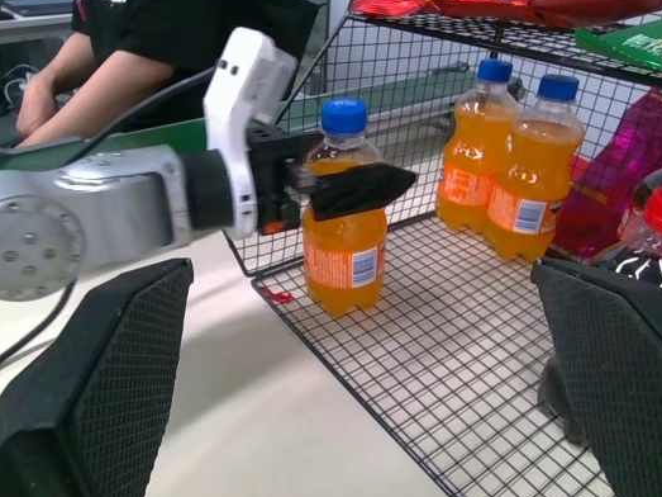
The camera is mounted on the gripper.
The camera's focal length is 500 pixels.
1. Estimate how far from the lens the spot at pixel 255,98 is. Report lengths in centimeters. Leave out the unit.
26.6
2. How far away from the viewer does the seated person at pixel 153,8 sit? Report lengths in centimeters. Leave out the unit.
78.7
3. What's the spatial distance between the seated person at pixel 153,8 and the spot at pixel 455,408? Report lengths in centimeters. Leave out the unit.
76.4
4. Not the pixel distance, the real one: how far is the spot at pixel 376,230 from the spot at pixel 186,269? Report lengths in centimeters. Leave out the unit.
26.5
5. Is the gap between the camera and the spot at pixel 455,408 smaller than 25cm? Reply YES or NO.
NO
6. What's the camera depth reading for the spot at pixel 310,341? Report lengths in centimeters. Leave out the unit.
36.7
